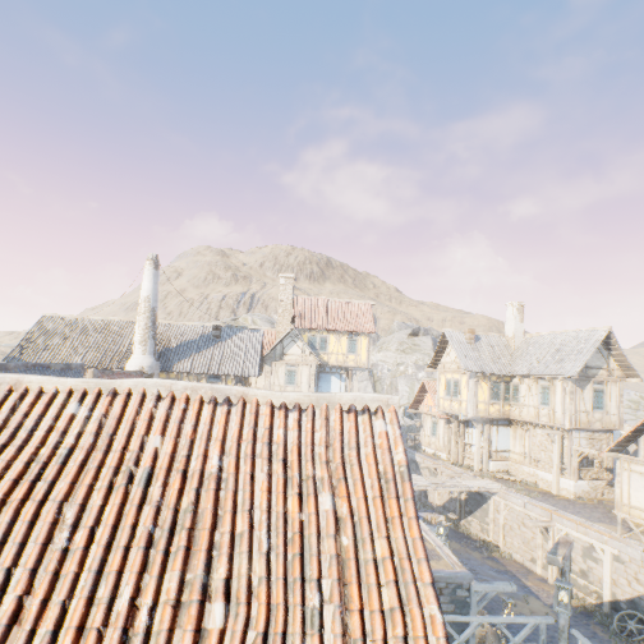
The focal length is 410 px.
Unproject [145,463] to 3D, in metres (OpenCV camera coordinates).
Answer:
(-2.02, 1.62, 4.44)

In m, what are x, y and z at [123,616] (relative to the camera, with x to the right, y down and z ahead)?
(-1.71, 2.54, 3.26)

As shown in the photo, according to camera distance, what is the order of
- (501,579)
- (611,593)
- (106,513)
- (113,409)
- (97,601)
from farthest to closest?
(501,579) → (611,593) → (113,409) → (106,513) → (97,601)

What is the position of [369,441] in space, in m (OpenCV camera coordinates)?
(0.58, 1.52, 5.07)

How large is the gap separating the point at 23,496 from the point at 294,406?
314 cm

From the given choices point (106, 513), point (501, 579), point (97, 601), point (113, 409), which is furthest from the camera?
point (501, 579)

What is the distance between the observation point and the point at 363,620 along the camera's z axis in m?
3.55

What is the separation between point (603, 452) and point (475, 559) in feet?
28.4

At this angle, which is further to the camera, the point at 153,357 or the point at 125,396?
the point at 153,357

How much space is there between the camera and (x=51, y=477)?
4.13m

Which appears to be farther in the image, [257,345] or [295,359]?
[295,359]

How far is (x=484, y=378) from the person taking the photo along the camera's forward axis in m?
28.1

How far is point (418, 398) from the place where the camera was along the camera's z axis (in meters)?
36.4

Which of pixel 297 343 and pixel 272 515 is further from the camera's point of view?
pixel 297 343

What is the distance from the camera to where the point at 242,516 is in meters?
4.13

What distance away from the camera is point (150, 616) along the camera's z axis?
10.9 ft

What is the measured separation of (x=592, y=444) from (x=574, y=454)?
1.61 m

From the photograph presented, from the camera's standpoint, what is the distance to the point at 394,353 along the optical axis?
7257cm

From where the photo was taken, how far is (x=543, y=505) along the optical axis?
21.5m

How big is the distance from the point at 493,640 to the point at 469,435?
1777 centimetres

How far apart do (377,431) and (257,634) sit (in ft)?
8.67

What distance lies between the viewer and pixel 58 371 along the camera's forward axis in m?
10.9

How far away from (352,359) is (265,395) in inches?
1157
